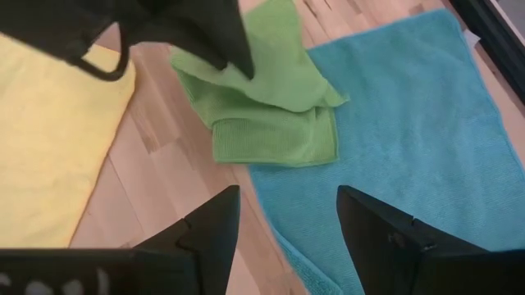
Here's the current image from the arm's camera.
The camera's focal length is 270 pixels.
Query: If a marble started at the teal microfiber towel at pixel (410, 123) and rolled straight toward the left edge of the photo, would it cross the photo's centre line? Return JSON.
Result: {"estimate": "yes"}
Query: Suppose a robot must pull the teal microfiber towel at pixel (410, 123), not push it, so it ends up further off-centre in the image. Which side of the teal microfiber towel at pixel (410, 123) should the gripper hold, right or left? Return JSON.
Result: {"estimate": "right"}
